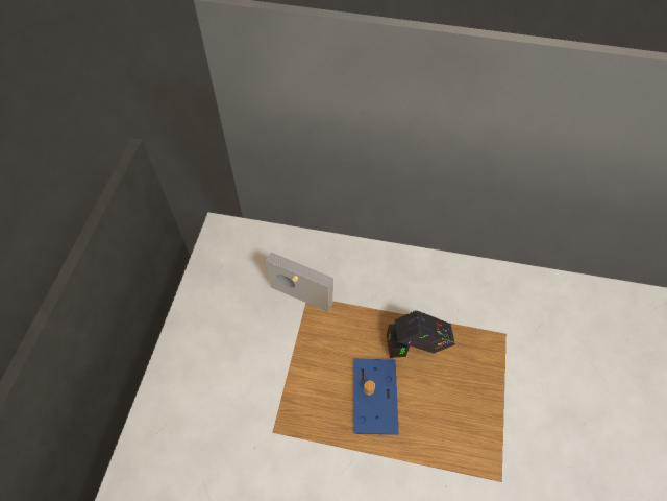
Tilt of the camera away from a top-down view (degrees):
32
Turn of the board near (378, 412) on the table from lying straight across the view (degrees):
89
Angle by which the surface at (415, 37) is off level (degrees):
90
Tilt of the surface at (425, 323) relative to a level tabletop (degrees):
42
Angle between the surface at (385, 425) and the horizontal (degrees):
0
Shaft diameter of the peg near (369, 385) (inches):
0.7
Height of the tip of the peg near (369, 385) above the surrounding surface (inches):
0.9
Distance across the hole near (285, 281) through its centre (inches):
1.6
